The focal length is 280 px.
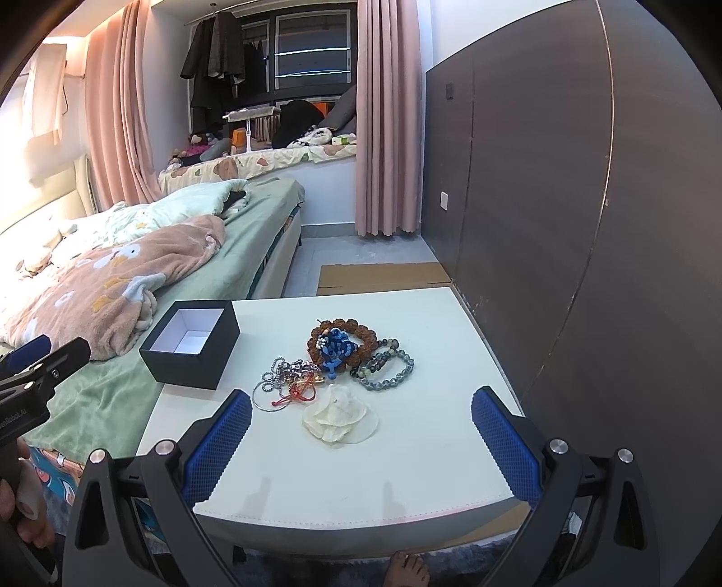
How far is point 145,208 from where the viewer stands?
940 mm

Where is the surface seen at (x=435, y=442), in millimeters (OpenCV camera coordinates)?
(75, 135, 253)

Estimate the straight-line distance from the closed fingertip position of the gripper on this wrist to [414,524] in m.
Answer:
0.166

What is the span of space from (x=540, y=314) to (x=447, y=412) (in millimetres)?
587

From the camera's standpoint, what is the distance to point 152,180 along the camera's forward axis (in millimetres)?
1492

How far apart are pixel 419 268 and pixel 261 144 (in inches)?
67.41

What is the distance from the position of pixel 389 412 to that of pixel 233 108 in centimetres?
293.2

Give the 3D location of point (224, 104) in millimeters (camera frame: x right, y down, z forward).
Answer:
(-1214, -1824, 1748)

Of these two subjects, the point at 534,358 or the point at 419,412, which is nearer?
the point at 419,412

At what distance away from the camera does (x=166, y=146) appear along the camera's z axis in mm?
1632

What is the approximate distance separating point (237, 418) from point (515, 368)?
3.053 feet

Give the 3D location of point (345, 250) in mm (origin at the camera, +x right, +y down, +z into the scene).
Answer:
(-99, -369, 1734)

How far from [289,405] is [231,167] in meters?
1.874

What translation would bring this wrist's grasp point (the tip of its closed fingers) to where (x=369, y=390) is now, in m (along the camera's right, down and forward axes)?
(0.009, 0.058, 0.186)

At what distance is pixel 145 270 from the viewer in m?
0.466

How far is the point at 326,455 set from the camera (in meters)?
0.245

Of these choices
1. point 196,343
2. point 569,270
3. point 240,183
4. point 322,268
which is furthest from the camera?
point 322,268

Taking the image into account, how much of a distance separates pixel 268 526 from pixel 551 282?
792mm

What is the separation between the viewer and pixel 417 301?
0.457m

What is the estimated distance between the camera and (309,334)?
399 millimetres

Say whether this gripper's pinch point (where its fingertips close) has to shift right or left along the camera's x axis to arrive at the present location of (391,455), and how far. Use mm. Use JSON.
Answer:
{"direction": "right", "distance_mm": 28}

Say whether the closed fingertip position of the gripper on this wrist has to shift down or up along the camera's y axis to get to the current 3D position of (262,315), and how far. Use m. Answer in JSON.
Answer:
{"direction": "up", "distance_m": 0.025}

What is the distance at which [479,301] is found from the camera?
1.082 m

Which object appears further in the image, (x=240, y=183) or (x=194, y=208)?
(x=240, y=183)

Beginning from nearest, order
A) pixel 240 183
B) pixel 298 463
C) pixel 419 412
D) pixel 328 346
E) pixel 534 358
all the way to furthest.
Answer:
1. pixel 298 463
2. pixel 419 412
3. pixel 328 346
4. pixel 534 358
5. pixel 240 183

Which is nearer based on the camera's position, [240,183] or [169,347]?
[169,347]

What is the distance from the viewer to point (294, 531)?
0.594 feet
